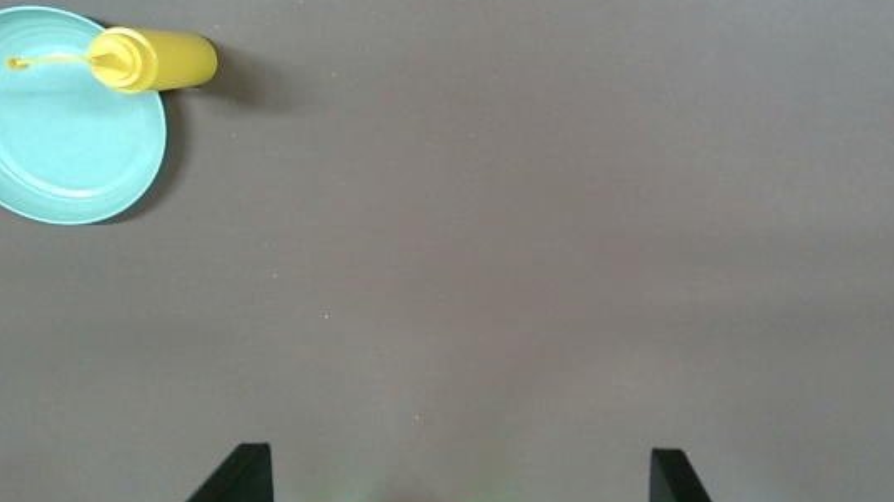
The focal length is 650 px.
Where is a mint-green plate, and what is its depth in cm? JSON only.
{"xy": [65, 149], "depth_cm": 61.0}
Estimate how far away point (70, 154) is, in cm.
61.1
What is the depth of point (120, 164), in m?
0.615
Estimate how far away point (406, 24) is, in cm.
60.9
